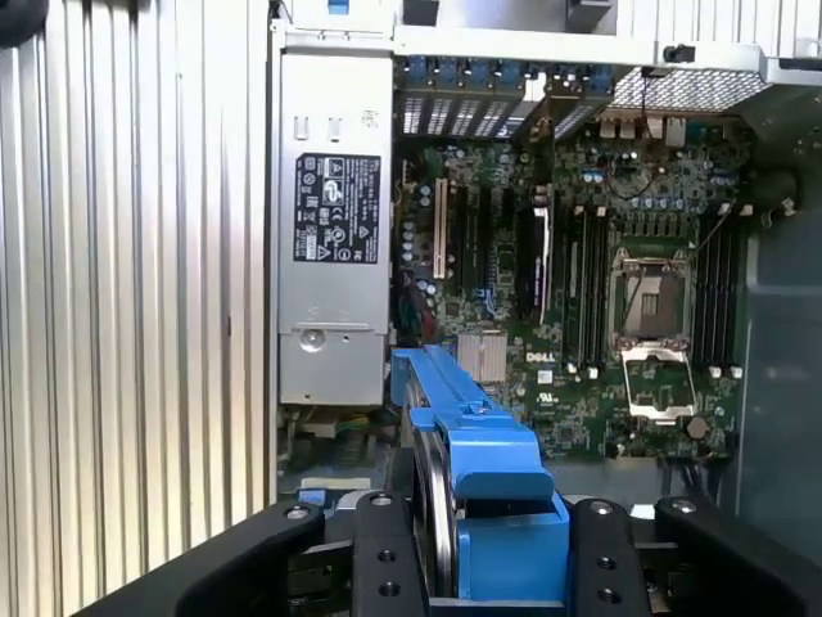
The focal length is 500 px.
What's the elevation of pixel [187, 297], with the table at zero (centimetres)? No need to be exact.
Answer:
roughly 0 cm
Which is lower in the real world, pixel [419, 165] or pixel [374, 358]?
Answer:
pixel [419, 165]
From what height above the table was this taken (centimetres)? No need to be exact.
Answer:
roughly 47 cm
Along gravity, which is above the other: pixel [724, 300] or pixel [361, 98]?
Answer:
pixel [361, 98]
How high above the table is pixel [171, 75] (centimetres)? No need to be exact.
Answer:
roughly 0 cm
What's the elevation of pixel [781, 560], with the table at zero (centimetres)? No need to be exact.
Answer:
roughly 40 cm
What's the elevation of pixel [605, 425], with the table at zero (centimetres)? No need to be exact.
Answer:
roughly 2 cm
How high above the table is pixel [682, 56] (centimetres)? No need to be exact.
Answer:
roughly 17 cm
